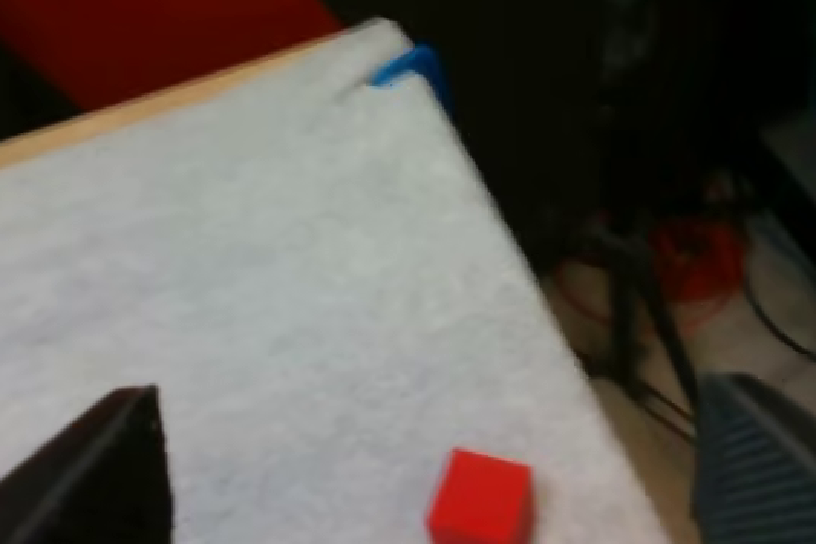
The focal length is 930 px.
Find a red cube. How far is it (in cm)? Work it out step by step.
Pixel: (481, 511)
Endpoints: (435, 496), (531, 526)
Apparent size = √((531 − 435)² + (526 − 496)²) = 101 px
Actual size ≈ 4.7 cm
Distance = focal length × actual size ÷ apparent size = 930 × 4.7 ÷ 101 = 43.3 cm
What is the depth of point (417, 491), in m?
0.469
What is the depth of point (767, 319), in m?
1.504
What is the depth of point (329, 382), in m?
0.525
